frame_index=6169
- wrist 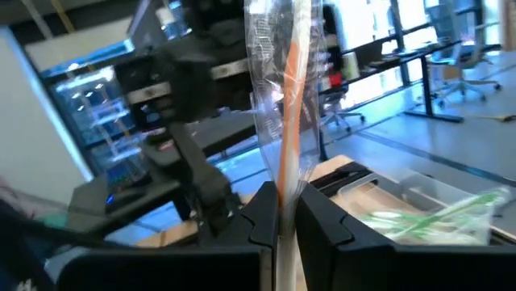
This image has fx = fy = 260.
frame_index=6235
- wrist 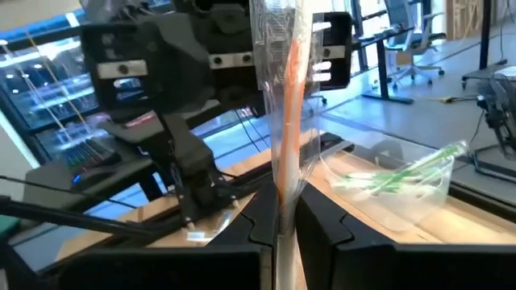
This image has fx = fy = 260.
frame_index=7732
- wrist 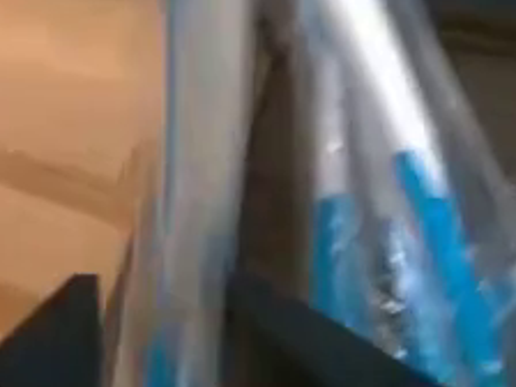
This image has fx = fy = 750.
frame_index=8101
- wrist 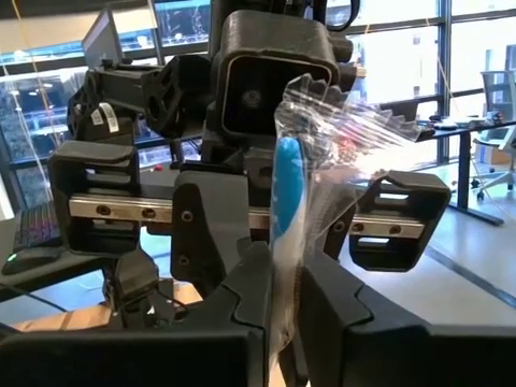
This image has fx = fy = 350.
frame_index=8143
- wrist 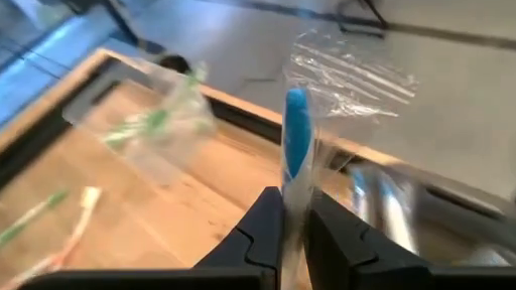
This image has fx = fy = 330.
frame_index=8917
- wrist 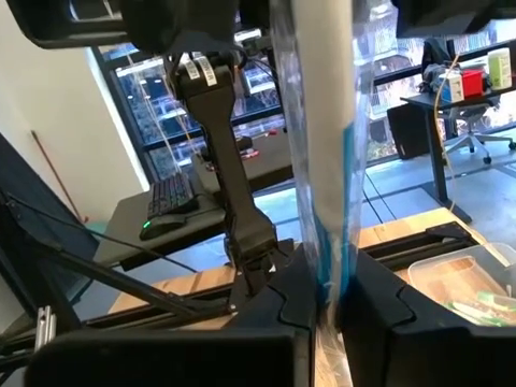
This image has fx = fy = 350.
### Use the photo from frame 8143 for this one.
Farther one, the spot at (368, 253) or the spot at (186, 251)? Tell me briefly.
The spot at (186, 251) is further away.

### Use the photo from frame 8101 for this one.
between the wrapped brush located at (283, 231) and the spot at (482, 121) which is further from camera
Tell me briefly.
That would be the spot at (482, 121).

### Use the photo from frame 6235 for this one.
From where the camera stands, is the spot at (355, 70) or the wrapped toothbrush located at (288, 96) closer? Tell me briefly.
The wrapped toothbrush located at (288, 96), I think.

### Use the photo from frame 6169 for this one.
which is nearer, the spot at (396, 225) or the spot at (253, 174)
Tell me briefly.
the spot at (396, 225)

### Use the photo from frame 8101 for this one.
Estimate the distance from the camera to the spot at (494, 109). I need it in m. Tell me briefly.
Somewhere near 3.35 meters.

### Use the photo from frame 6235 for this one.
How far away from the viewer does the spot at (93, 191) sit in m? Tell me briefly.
It's 0.71 meters away.

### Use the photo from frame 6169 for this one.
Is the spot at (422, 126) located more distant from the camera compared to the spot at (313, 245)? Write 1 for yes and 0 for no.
1

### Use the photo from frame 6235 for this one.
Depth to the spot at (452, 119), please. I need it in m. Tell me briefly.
I'd estimate 2.38 meters.

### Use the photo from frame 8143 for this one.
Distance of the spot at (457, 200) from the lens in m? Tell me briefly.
The spot at (457, 200) sits about 0.26 meters away.

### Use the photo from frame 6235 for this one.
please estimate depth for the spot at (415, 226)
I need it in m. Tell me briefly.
Close to 0.40 meters.

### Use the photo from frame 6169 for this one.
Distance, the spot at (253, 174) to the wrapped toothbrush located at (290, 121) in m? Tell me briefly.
Just about 3.15 meters.

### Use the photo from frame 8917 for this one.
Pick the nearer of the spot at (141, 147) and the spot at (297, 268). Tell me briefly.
The spot at (297, 268) is closer.

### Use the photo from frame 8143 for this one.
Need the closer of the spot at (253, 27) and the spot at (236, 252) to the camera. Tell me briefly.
It's the spot at (236, 252).

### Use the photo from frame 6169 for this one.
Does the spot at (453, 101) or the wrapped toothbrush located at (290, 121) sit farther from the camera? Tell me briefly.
Probably the spot at (453, 101).

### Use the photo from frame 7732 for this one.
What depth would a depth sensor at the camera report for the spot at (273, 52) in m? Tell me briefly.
0.23 meters, roughly.

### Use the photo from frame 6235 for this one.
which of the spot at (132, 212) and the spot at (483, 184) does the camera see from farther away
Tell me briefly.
That would be the spot at (483, 184).

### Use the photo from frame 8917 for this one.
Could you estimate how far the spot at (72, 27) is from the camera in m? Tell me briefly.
Around 0.12 meters.

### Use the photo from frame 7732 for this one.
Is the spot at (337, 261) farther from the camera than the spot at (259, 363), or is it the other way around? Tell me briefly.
The spot at (337, 261), I'd say.

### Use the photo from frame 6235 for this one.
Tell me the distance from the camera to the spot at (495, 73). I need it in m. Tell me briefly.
2.64 meters, roughly.

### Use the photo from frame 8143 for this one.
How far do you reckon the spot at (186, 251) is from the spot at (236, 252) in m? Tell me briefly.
Best guess: 0.34 meters.

